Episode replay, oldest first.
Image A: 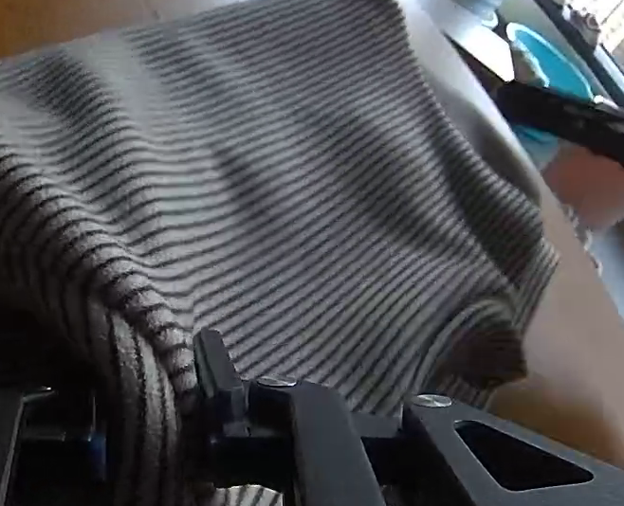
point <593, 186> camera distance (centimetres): 170.6
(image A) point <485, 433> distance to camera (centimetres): 9.5
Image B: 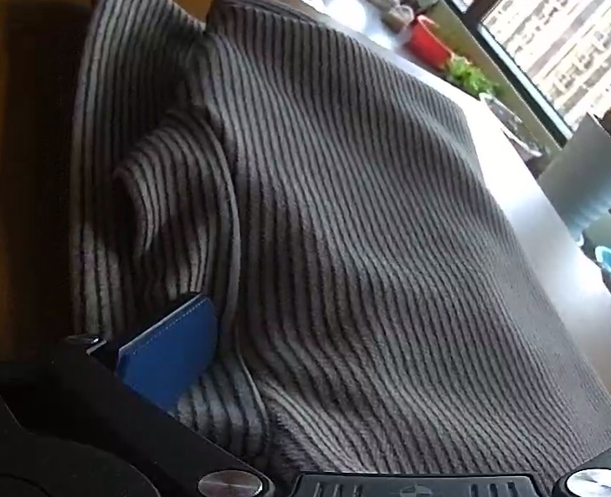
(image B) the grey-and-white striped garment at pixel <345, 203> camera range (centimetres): 20.0
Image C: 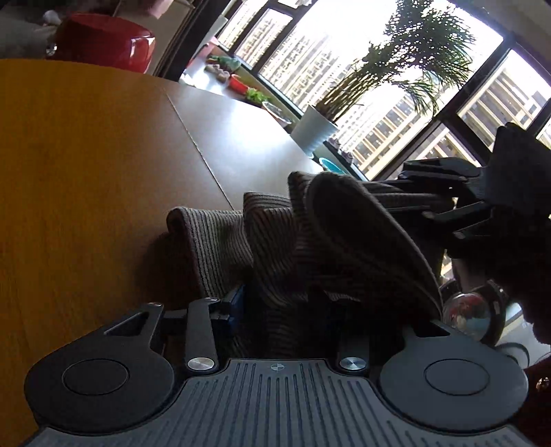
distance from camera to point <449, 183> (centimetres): 17.5
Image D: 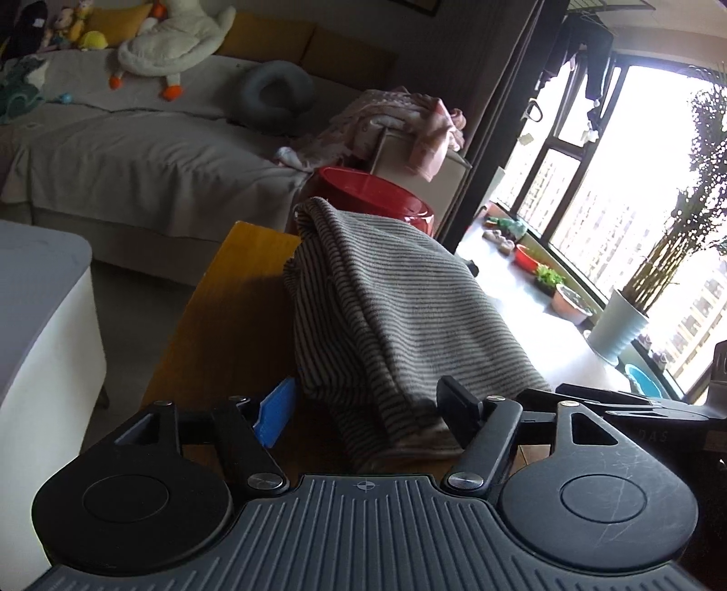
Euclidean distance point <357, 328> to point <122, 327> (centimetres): 86.3
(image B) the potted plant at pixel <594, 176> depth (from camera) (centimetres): 182.4
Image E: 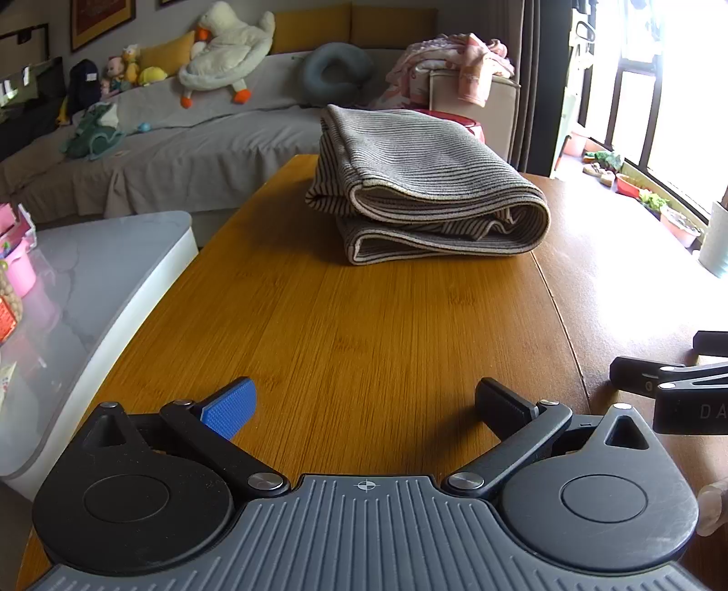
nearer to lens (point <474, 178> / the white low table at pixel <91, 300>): point <474, 178>
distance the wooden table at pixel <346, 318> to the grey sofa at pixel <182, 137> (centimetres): 126.3
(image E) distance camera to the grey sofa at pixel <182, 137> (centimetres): 105.1
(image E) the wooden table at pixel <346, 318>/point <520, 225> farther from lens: point <520, 225>
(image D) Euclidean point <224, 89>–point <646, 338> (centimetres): 267.3
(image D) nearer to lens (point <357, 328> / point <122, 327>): point <357, 328>
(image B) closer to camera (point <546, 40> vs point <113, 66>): point <113, 66>
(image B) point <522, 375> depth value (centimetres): 19.0
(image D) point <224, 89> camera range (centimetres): 108.0
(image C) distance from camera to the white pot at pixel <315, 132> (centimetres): 193.1
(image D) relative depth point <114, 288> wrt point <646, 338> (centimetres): -80.3
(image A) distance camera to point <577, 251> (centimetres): 44.2
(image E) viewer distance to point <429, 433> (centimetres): 14.0
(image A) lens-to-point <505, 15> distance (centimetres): 218.3
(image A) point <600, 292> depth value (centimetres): 43.3
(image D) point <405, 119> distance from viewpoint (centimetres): 75.1
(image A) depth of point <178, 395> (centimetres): 11.6
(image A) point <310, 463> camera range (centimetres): 8.2
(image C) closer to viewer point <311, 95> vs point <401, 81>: point <401, 81>
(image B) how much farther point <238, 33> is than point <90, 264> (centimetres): 7.6
